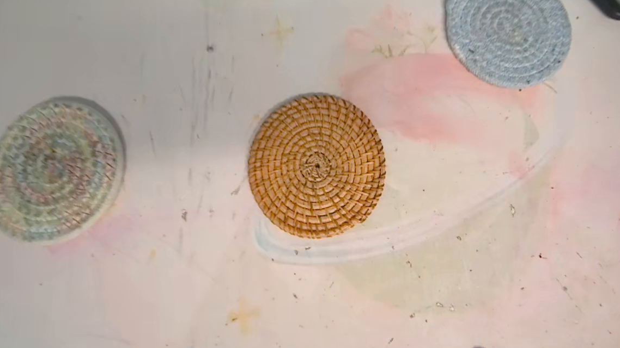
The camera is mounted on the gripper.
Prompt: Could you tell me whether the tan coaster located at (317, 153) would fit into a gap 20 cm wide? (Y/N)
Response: Y

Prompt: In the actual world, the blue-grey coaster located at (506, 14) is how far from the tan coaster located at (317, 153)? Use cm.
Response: 20.5

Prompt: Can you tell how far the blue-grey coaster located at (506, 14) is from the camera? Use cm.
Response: 32.5

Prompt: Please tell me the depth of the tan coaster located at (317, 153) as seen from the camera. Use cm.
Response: 29.5

